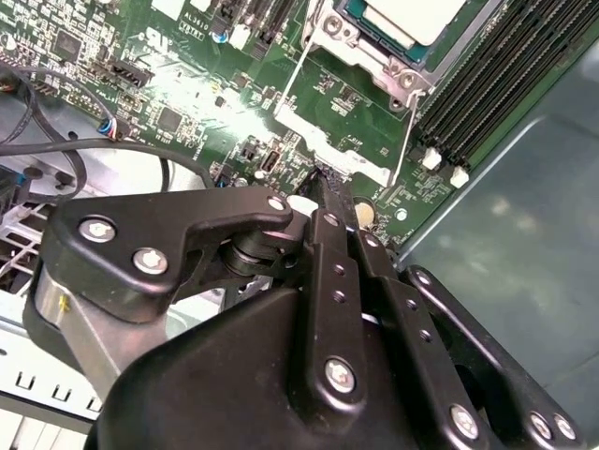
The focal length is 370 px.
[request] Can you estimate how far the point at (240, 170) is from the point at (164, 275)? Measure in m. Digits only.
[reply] 0.157
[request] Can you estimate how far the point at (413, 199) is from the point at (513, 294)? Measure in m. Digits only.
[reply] 0.083
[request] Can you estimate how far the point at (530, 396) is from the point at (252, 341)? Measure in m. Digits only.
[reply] 0.071
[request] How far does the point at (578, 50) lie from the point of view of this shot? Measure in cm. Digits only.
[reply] 18.4
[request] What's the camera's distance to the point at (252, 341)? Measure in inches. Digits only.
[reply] 2.7
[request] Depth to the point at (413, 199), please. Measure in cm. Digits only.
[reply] 23.0
